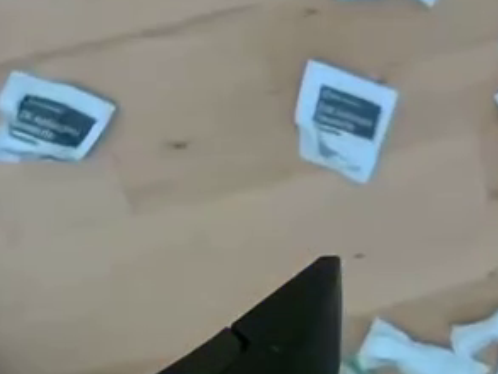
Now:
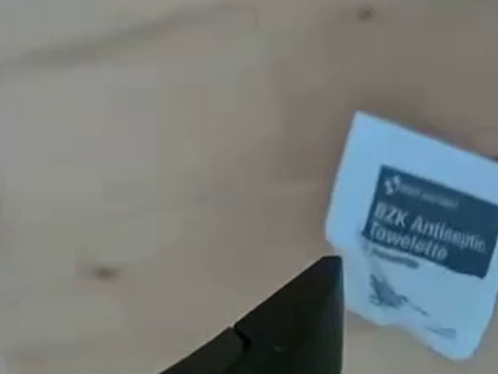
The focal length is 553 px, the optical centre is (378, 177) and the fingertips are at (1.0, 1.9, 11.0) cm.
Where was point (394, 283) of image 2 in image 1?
[329, 144]
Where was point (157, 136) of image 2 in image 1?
[207, 72]
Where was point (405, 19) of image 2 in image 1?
[331, 15]
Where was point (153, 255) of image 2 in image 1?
[206, 135]
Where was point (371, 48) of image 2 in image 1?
[314, 28]
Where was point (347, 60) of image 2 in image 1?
[303, 34]
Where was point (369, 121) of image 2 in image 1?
[315, 63]
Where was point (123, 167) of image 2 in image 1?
[189, 88]
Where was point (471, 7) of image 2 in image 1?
[362, 10]
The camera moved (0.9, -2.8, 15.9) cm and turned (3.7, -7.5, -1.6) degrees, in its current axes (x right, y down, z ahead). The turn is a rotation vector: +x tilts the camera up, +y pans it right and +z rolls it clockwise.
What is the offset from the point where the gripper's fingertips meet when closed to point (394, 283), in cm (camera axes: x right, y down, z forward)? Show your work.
In image 1: (329, 144)
Lens distortion: small
Without the rotation = (329, 144) rotated by (-3.7, 7.5, 1.6) degrees = (402, 180)
Shift in y = 180 − 283 = -103 px
Pixels from centre = 180 − 177 = 3 px
Depth = (focal length × move down − pixels from centre × move ahead) ÷ shift = (553 × (-2.8) − 3 × 15.9) ÷ (-103) = (-1548.4 − 47.7) ÷ (-103) = -1596.1 ÷ (-103) = 15.5 cm
Right of the camera = (x − centre x) × depth ÷ focal length = (394 − 378) × 15.5 ÷ 553 = 0.4 cm
Down from the camera = (y − centre y) × depth ÷ focal length = (283 − 177) × 15.5 ÷ 553 = 3.0 cm
From the fingertips = (right, down, depth) − fingertips = (0.4, 3.0, 15.5) − (1.0, 1.9, 11.0) = (-0.6, 1.1, 4.5) cm
Would the fingertips close on that exact spot? no
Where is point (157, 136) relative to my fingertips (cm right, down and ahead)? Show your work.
In image 1: (207, 72)
Lens distortion: small
Without the rotation = (207, 72) rotated by (-3.7, 7.5, 1.6) degrees = (287, 108)
Shift in x = 287 − 157 = 130 px
Pixels from centre = 287 − 378 = -91 px
Depth = (focal length × move right − pixels from centre × move ahead) ÷ shift = (553 × 0.9 − (-91) × 15.9) ÷ 130 = (497.7 − (-1446.9)) ÷ 130 = 1944.6 ÷ 130 = 15.0 cm
Right of the camera = (x − centre x) × depth ÷ focal length = (157 − 378) × 15.0 ÷ 553 = -6.0 cm
Down from the camera = (y − centre y) × depth ÷ focal length = (136 − 177) × 15.0 ÷ 553 = -1.1 cm
From the fingertips = (right, down, depth) − fingertips = (-6.0, -1.1, 15.0) − (1.0, 1.9, 11.0) = (-7.0, -3.0, 4.0) cm
Would the fingertips close on that exact spot? no
